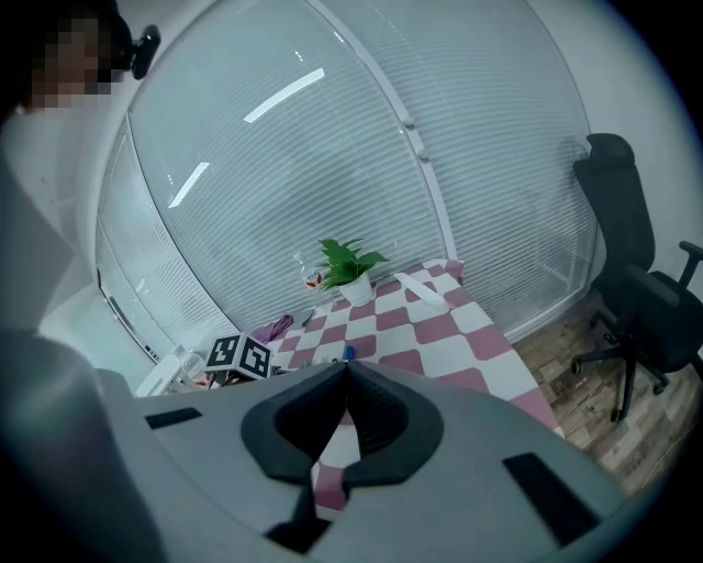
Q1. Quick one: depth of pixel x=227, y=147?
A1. Roughly 443 millimetres.

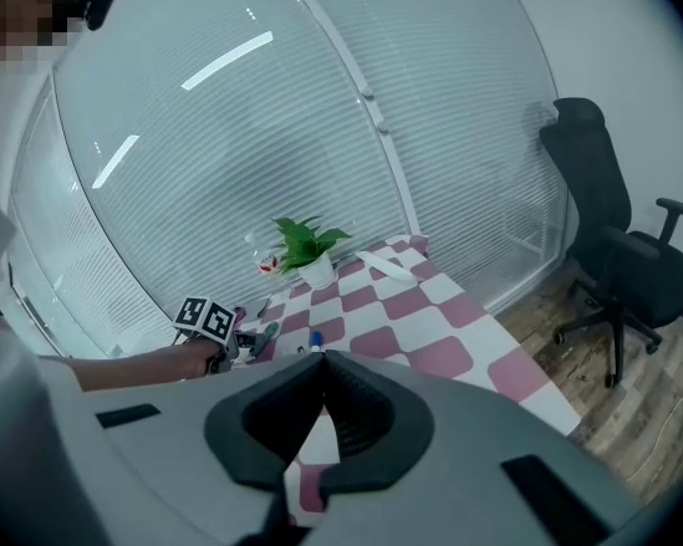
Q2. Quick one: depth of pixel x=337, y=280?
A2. Roughly 551 millimetres.

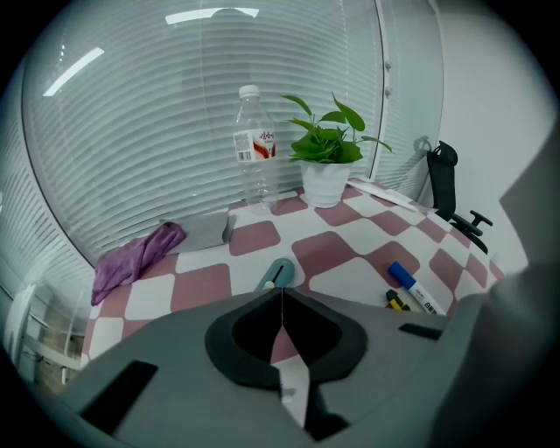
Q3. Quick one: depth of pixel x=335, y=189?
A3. Roughly 243 millimetres.

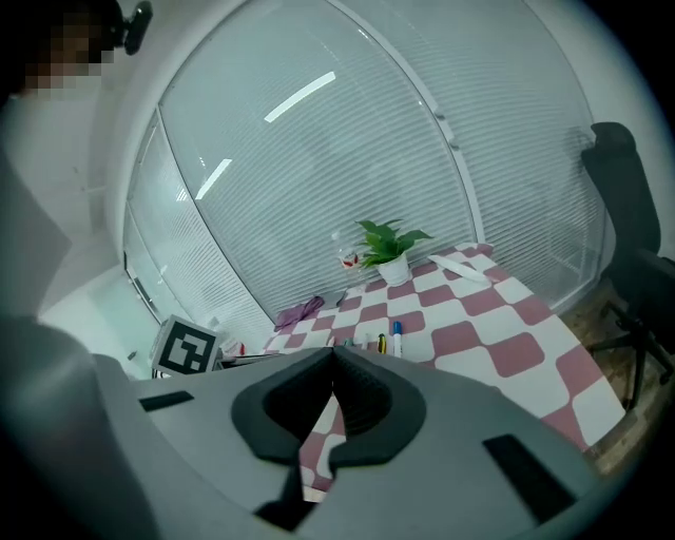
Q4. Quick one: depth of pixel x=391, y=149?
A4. Roughly 453 millimetres.

